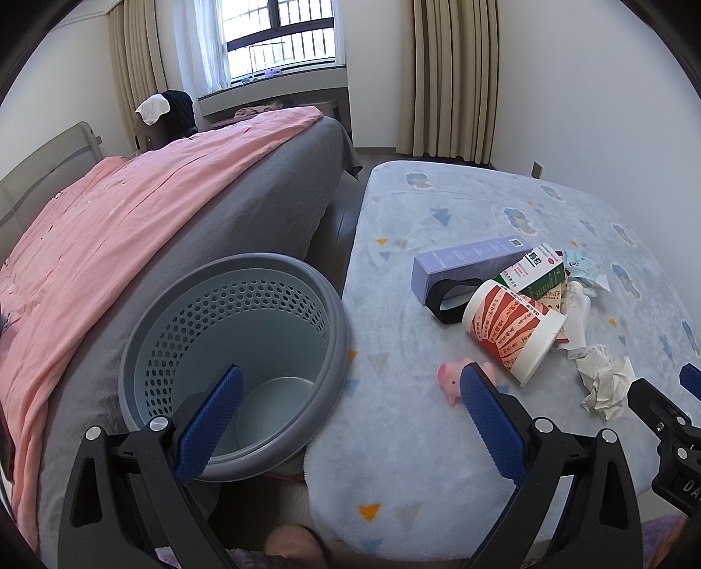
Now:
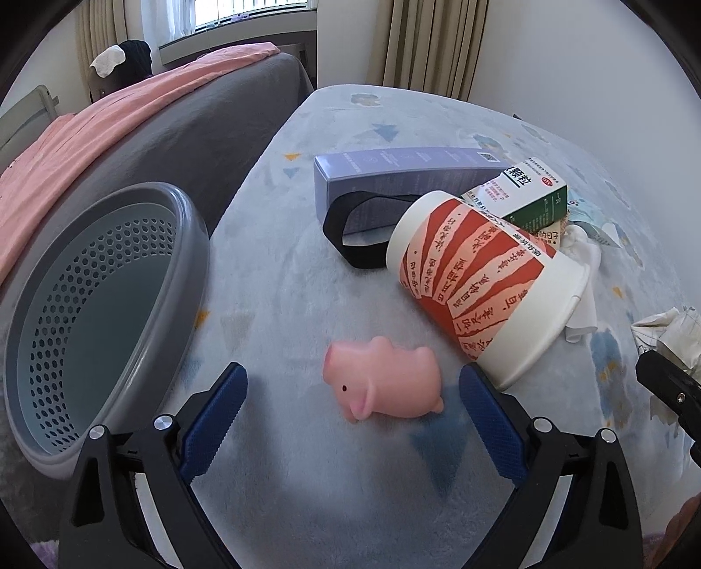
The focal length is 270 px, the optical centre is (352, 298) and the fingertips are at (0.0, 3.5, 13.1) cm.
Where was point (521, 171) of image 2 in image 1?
[536, 254]
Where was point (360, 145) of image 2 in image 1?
[427, 232]
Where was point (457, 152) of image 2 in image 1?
[497, 243]
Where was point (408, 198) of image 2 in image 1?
[470, 281]
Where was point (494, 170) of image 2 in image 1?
[519, 253]
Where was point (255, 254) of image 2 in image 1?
[380, 316]
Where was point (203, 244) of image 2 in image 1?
[343, 309]
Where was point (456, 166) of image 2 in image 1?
[497, 256]
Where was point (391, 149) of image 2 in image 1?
[458, 246]
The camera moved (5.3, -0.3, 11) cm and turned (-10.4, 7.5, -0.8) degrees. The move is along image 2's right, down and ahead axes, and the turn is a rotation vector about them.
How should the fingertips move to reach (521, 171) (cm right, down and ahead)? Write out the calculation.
Match in image 1: (536, 254)
Lens distortion: too large to triangulate
Depth ≈ 13.9 cm
Right of the camera ≈ 11.3 cm
Down from the camera ≈ -8.5 cm
Offset = (right, down, depth) - fingertips = (11.3, -8.5, 13.9) - (0.0, 3.5, 13.1) = (11.3, -12.0, 0.8) cm
Between the fingers? no
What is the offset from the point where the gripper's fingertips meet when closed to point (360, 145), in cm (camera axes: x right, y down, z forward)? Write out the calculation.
Match in image 1: (427, 232)
Lens distortion: too large to triangulate
Depth ≈ 24.4 cm
Right of the camera ≈ 0.8 cm
Down from the camera ≈ -15.7 cm
Offset = (right, down, depth) - fingertips = (0.8, -15.7, 24.4) - (0.0, 3.5, 13.1) = (0.8, -19.2, 11.3) cm
Between the fingers? no
